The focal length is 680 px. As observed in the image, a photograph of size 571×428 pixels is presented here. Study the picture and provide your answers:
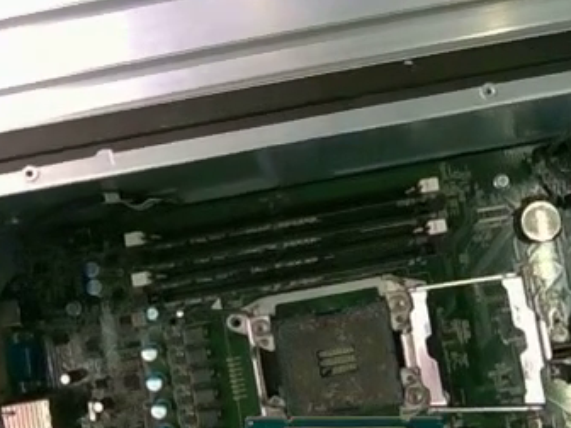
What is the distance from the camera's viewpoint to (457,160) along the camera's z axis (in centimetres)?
34.6

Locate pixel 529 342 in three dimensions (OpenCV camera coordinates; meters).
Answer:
(0.107, 0.057, 0.293)

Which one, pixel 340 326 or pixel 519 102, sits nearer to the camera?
pixel 519 102

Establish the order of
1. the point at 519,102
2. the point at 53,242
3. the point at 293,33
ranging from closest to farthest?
the point at 519,102
the point at 53,242
the point at 293,33

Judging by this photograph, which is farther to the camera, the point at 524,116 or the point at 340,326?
the point at 340,326

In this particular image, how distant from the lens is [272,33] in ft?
1.239

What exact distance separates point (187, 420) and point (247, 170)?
0.132m

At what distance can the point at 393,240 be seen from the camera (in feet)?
1.116

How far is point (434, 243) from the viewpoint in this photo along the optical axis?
0.334 meters

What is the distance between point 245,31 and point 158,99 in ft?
0.201

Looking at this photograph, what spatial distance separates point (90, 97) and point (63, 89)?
0.016 meters

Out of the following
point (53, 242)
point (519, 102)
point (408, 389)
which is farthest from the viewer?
point (53, 242)

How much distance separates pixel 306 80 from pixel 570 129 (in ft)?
0.601

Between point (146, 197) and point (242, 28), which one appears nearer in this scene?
point (146, 197)

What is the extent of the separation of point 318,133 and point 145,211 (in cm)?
17.0

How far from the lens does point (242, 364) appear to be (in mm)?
339

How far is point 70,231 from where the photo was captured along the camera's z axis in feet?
1.147

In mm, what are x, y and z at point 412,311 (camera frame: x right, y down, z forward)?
(63, 48, 332)

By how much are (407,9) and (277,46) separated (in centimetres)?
7.4

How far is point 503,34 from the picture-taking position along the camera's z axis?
0.369 m

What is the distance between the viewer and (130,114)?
200 mm

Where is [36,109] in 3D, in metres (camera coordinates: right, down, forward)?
(-0.139, -0.058, 0.381)

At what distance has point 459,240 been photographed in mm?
341
